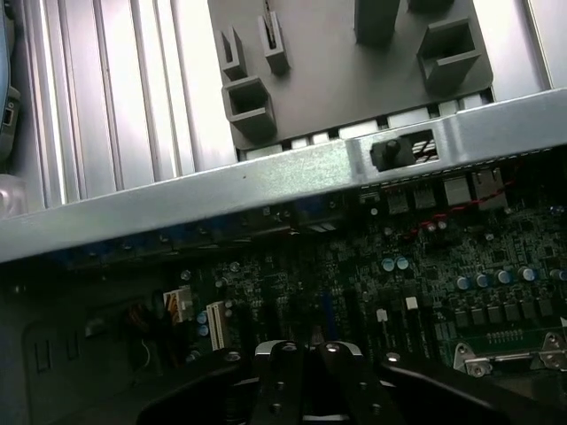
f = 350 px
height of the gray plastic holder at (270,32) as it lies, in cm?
2.7
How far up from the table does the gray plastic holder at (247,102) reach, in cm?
4.2
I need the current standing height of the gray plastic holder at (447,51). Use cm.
4.2
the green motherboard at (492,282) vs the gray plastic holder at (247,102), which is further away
gray plastic holder
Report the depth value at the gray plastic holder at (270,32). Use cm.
28.1
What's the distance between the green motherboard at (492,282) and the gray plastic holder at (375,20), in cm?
21.0
